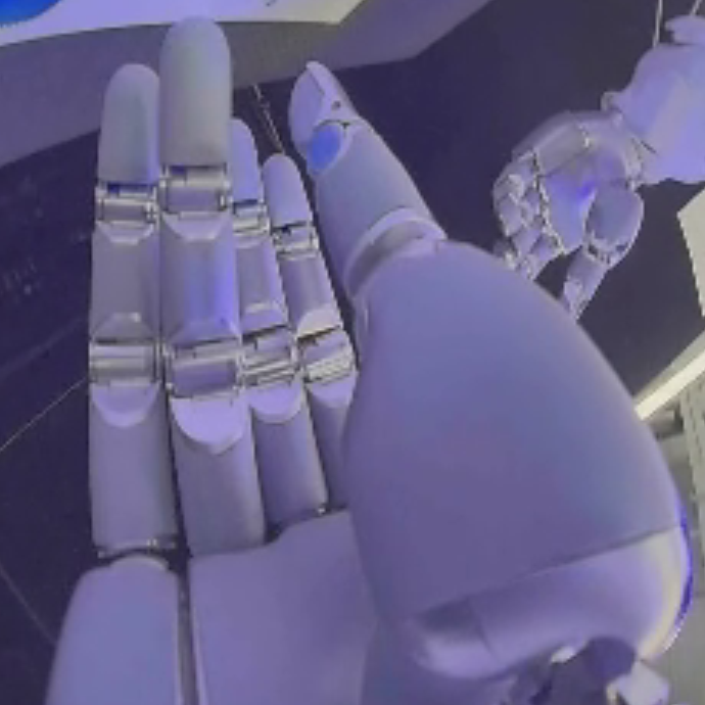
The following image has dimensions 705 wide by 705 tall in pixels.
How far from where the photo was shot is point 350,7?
0.332 m

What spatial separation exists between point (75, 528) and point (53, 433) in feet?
0.434

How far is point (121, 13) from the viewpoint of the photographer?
0.158 meters

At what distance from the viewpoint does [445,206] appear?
97.6cm

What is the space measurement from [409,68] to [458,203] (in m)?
0.298

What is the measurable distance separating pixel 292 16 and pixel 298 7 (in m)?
0.010

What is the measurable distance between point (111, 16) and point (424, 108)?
34.86 inches

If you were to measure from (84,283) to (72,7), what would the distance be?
638 millimetres

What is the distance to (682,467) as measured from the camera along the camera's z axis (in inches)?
90.14

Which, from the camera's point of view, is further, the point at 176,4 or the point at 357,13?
the point at 357,13

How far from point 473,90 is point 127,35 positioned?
2.908ft

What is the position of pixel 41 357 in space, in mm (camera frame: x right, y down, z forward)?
(-534, 28, 610)

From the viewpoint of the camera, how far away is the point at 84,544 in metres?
0.624

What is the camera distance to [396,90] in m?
0.909

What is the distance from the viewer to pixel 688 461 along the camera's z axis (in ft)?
7.479

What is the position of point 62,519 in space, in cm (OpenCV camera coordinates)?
(-49.2, 24.4, 60.7)

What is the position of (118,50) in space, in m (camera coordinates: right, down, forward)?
(-0.135, -0.126, 0.184)

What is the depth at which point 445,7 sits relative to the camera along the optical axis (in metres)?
0.504

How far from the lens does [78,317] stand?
655 millimetres
